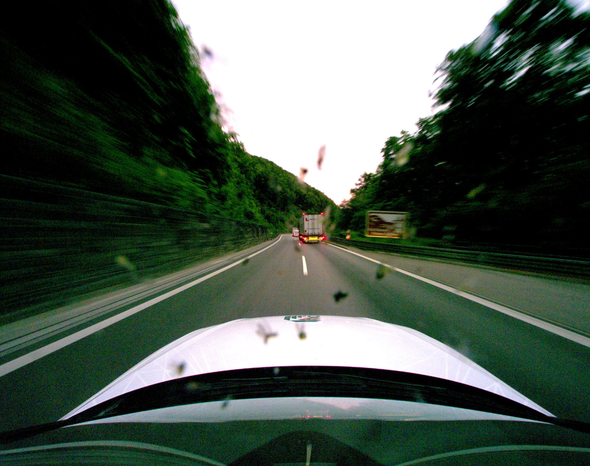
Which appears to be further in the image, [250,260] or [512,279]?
[250,260]

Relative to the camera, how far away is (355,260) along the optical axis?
38.8 feet

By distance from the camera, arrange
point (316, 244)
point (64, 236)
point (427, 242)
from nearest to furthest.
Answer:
point (64, 236) < point (427, 242) < point (316, 244)

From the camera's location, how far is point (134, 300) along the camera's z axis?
534 cm

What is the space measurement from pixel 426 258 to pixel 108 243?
15.9 meters

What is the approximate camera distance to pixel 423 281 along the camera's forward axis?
6.59 meters

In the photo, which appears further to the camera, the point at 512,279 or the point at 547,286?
the point at 512,279

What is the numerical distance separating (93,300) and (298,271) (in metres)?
5.94

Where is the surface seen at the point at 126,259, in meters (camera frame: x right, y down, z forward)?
(-4.92, 0.79, 6.30)

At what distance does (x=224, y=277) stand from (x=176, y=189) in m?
10.2

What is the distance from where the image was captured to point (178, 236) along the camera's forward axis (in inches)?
354

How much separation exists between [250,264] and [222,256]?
3.37 meters

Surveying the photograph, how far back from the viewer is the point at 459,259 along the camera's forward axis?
11843mm

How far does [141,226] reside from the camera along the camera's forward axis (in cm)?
689

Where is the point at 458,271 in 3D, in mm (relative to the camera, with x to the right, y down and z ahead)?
(6580, 1635, 9101)

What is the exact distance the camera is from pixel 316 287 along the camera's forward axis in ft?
20.2

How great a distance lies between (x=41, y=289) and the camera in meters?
4.24

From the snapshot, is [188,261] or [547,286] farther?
[188,261]

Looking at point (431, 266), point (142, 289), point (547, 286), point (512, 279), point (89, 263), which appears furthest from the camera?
point (431, 266)

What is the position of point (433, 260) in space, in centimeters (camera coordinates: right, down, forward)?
(816, 174, 1338)

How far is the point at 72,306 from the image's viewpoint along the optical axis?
185 inches

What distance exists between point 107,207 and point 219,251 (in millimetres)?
7718

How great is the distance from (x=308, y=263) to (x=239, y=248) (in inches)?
346
